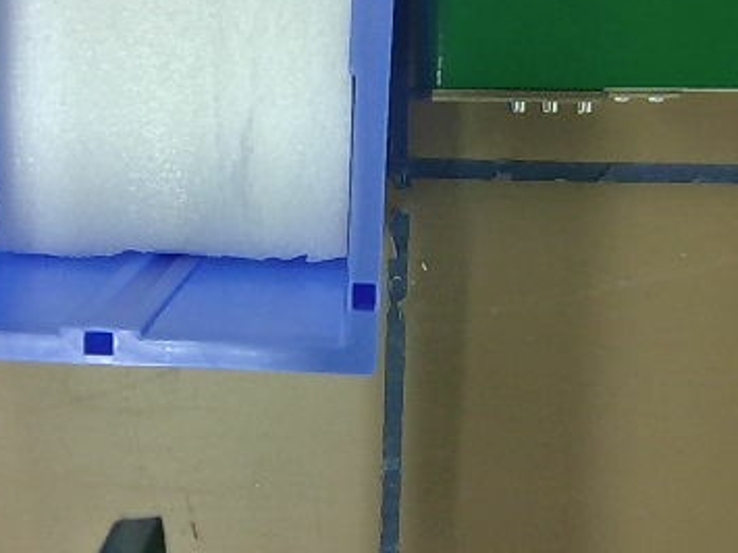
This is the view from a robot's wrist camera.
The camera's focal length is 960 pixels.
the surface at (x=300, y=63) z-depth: 43.4 centimetres
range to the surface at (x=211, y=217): 44.9 centimetres
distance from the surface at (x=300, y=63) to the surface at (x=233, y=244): 9.0 centimetres
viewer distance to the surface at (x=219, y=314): 38.4 centimetres
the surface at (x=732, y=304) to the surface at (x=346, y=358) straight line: 24.1 centimetres
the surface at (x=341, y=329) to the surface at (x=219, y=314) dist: 5.2 centimetres
